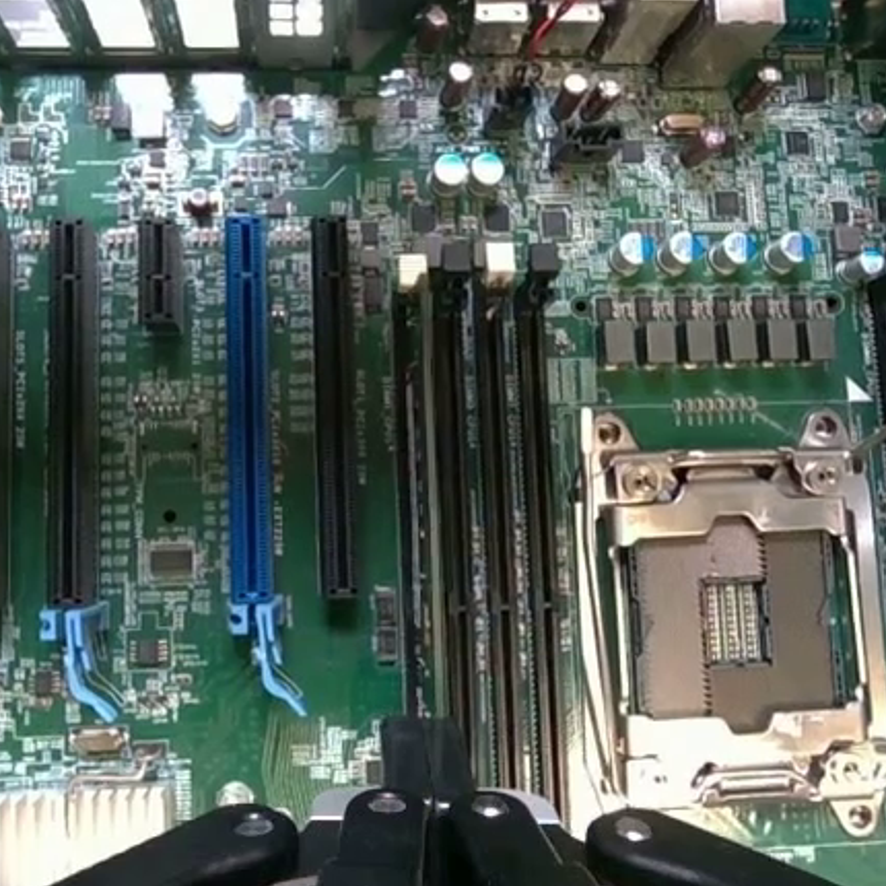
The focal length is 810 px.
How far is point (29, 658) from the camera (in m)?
0.186
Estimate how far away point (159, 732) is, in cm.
18.6
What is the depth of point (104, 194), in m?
0.199
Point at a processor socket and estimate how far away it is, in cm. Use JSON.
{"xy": [734, 639], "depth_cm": 19.5}
